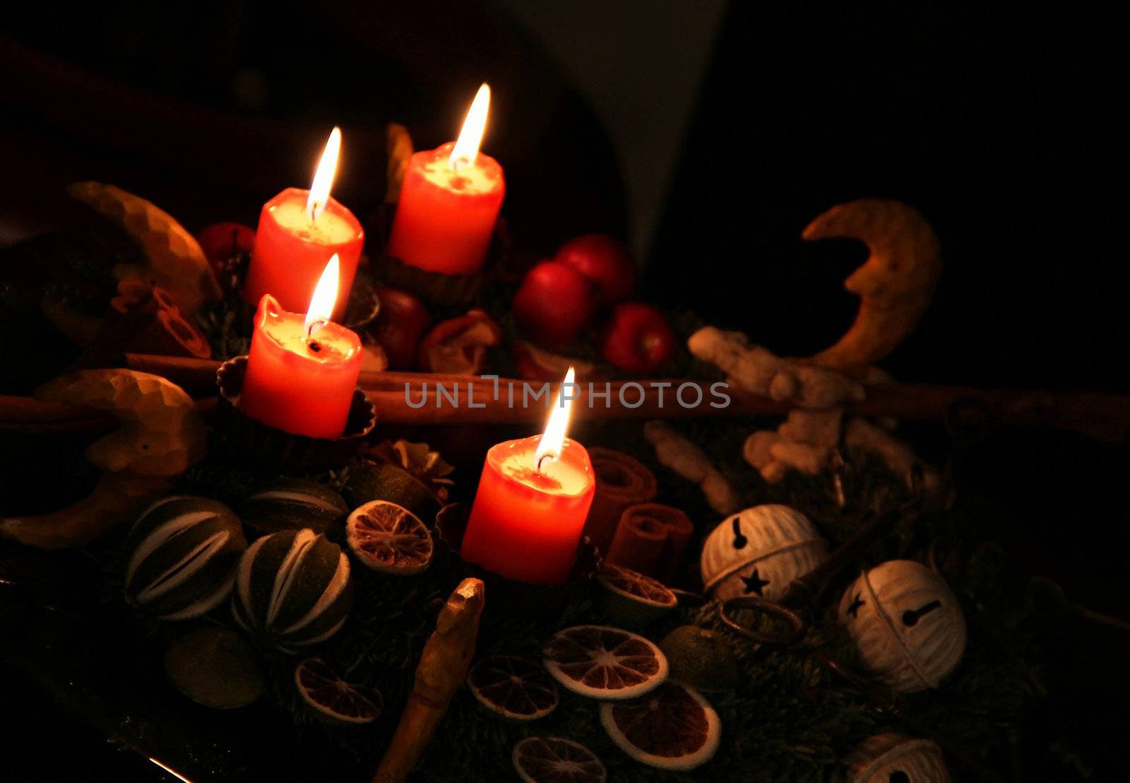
Input: From the camera's point of view, which is nearer: the striped dried fruit ball near column 182, row 557 or the short red candle near column 451, row 203?
Output: the striped dried fruit ball
Input: Camera-to-pixel column 390, row 409 range?
Output: 77.6 cm
Input: Please tell me whether the white jingle bell near column 904, row 625 or pixel column 1013, row 334 is farther from the camera.
Output: pixel column 1013, row 334
Input: Which of these two is further from the camera: pixel column 22, row 652, pixel column 228, row 186?
Output: pixel column 228, row 186
Input: Along the viewing direction, how far away is the red candle near column 532, row 504?
Output: 67.7 cm
Input: Please tell me the depth of the candle holder ring near column 282, row 439 as seen from the camera.
Output: 69.8 cm
Input: For the log: distance between the white jingle bell near column 904, row 625 and pixel column 390, row 409?
Output: 24.7 cm
